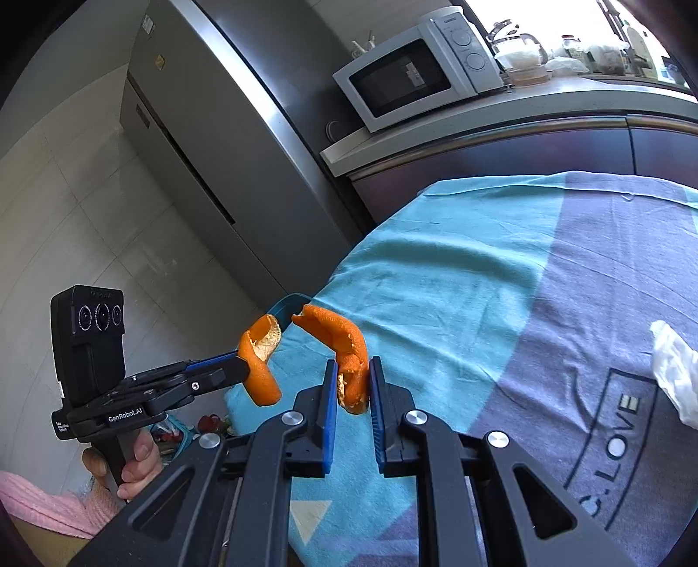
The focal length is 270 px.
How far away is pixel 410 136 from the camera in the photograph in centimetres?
50.4

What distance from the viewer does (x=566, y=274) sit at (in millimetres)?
154

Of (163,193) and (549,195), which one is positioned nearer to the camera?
(549,195)

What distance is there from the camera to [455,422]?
0.136m

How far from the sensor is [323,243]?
31.85 inches

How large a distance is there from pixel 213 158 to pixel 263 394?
2.895 ft

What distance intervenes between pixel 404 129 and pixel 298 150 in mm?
282

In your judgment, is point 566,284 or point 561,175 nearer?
point 566,284

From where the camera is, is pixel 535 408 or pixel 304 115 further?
pixel 304 115

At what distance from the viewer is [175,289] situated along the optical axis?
3.889 ft

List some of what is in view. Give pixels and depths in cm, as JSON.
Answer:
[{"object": "cloth", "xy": [502, 279], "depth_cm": 19.0}]

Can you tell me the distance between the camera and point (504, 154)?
42.0 cm

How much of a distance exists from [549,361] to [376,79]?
82.6 centimetres

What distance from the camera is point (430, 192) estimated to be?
1.224 ft

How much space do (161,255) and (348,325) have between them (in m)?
1.411

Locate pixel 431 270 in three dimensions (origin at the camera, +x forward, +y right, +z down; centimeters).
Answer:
(24.9, 7.7, -3.1)

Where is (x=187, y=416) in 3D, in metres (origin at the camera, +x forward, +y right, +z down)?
(1.193, -0.916, 0.638)

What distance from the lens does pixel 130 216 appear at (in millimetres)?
971
